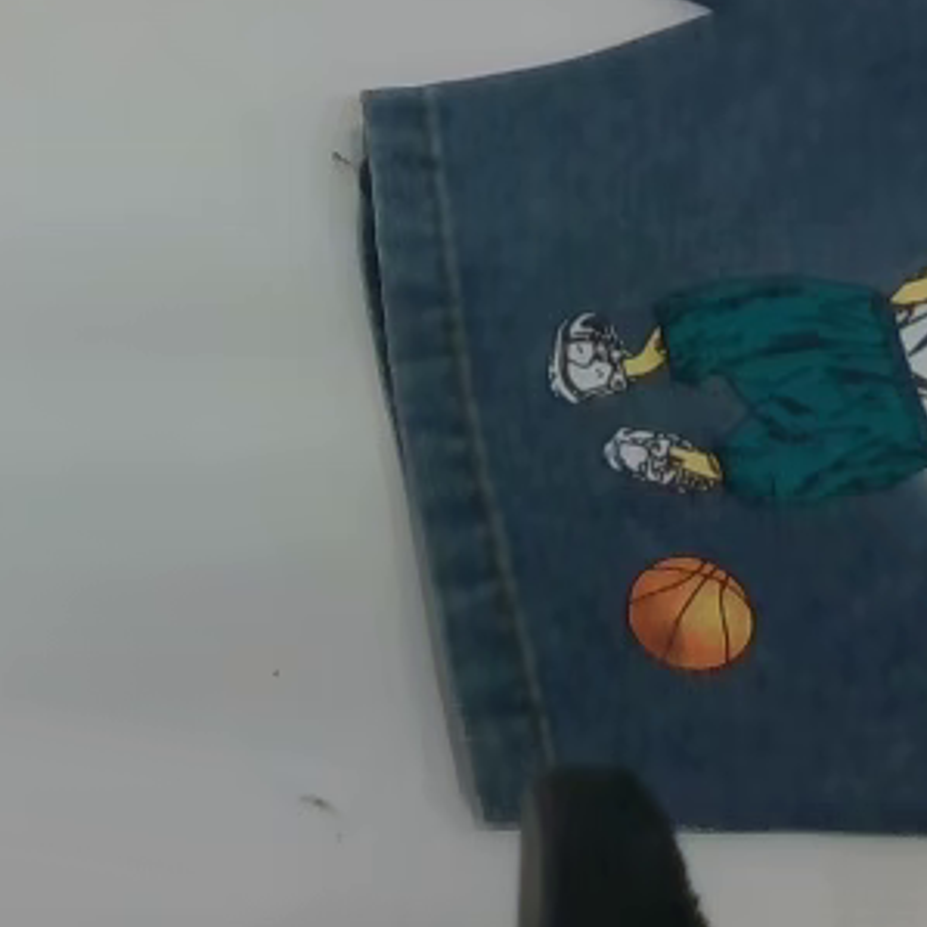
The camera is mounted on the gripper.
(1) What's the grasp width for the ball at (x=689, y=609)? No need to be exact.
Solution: 0.03m.
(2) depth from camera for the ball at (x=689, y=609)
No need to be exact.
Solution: 0.43m.
